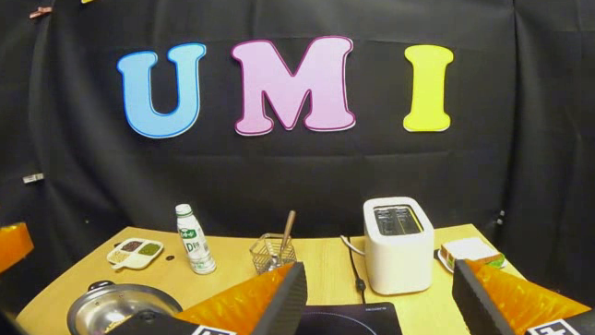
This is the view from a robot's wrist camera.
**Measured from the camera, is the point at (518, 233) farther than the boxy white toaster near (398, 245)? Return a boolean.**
True

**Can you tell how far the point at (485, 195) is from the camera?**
Approximately 37.6 in.

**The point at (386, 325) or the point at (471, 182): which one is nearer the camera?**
the point at (386, 325)

